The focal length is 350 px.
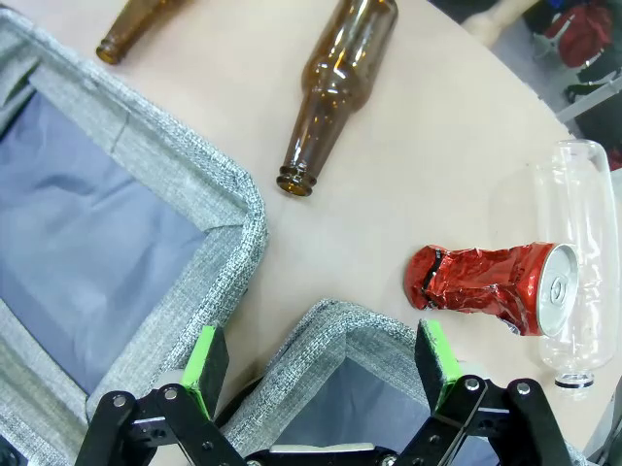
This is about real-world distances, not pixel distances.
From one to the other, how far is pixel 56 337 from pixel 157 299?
97mm

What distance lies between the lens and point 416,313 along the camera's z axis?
10.61 inches

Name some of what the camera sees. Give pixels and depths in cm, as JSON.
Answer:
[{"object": "red can", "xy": [491, 282], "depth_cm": 19.0}, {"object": "Can basket", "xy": [327, 326], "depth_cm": 16.4}]

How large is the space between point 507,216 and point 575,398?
0.741 feet

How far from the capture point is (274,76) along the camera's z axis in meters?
0.277

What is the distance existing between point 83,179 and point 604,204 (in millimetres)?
539

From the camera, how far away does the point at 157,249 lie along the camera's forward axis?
0.236m

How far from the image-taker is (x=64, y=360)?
0.216 metres

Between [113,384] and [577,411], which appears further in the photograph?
[577,411]

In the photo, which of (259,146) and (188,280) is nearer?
(188,280)

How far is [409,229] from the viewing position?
0.277 metres

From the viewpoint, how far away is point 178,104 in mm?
262

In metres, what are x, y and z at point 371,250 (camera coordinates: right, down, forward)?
(0.046, 0.008, 0.270)

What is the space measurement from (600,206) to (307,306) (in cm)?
36.2

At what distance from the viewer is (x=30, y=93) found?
8.97 inches

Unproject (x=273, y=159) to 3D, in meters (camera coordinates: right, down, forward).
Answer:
(-0.030, -0.063, 0.268)

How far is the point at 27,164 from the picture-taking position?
22.8cm

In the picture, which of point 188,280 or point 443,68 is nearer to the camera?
point 188,280
